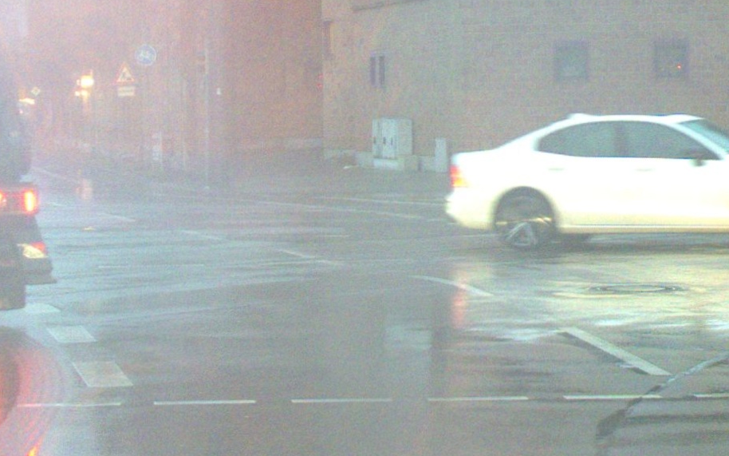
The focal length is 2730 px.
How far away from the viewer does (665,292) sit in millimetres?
28569

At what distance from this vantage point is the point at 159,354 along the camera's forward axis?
19120 millimetres

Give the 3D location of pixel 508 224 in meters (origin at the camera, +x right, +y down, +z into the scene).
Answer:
(1.55, -0.04, 29.33)

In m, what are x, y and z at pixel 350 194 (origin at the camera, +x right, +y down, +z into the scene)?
(-0.15, -0.36, 29.45)

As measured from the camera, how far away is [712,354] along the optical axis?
28.3m

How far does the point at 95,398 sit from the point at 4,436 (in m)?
0.72

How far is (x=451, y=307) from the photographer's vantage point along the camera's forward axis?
29724 millimetres

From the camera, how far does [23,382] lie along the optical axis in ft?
62.7

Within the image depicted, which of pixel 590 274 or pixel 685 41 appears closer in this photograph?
pixel 590 274

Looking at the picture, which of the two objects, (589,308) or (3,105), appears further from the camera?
(589,308)

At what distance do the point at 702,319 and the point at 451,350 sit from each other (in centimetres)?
282

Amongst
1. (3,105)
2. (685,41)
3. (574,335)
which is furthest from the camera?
(685,41)

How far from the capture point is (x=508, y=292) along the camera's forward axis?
2935cm

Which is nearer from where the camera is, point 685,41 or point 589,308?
point 589,308

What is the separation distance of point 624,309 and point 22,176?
11.0 m

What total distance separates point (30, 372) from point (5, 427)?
0.41 meters

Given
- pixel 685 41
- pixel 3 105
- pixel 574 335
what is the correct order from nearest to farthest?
pixel 3 105
pixel 574 335
pixel 685 41

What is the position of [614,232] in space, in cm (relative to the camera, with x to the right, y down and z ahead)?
(264, 5, 2883)

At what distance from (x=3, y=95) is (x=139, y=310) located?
72.4 inches

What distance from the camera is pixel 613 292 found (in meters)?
28.7

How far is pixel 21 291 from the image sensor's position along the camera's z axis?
1906cm

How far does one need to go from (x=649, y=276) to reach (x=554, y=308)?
114 centimetres

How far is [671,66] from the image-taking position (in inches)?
2606
